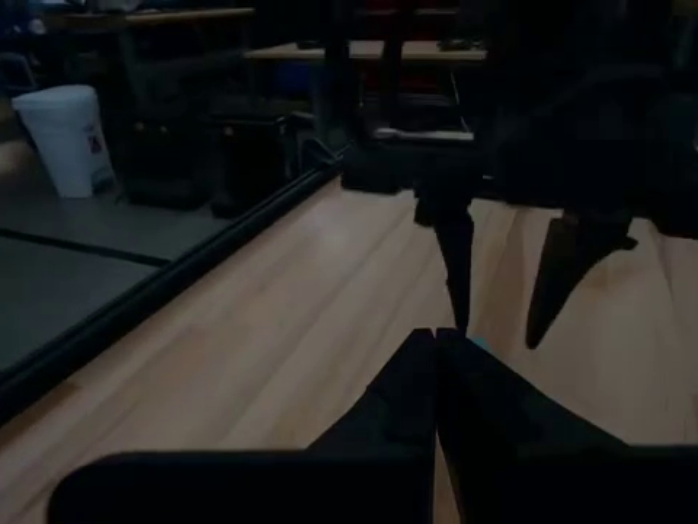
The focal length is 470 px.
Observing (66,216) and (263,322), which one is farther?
(66,216)

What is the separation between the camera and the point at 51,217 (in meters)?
2.889

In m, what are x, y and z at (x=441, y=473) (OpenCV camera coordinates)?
(0.048, 0.110, 0.240)

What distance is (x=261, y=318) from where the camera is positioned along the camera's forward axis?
1.236 ft

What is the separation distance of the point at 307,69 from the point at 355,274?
11.024ft

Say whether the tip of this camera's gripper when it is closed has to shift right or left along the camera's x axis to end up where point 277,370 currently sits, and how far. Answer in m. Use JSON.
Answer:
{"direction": "left", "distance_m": 0.068}

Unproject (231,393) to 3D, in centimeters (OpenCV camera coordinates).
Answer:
(-7.4, 8.4, 30.6)

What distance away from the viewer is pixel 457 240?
23.4 centimetres

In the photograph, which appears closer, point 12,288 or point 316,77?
point 12,288

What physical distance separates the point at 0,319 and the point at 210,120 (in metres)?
1.285

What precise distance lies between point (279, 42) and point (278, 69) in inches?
8.00

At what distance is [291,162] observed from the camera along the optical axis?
2522 mm

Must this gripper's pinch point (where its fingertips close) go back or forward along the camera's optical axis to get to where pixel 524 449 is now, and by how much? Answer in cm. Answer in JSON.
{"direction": "back", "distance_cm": 5.3}

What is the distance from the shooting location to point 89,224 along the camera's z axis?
2737mm

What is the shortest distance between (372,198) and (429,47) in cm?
257.8

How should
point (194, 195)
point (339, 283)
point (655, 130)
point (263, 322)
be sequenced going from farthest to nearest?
point (194, 195), point (339, 283), point (263, 322), point (655, 130)

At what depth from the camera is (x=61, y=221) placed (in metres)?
2.810

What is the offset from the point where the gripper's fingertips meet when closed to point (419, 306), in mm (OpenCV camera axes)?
(36, 15, 263)

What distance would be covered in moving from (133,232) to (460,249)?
2.659m

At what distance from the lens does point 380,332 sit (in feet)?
1.140

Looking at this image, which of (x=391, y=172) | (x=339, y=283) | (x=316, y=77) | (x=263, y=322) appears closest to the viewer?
(x=391, y=172)

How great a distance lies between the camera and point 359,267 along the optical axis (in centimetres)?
43.3

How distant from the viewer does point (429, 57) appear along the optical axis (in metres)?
2.542

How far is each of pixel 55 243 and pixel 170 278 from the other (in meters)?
2.533

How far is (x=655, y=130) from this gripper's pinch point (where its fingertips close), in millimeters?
127

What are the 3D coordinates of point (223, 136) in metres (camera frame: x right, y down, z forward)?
(-0.628, -0.635, 2.451)
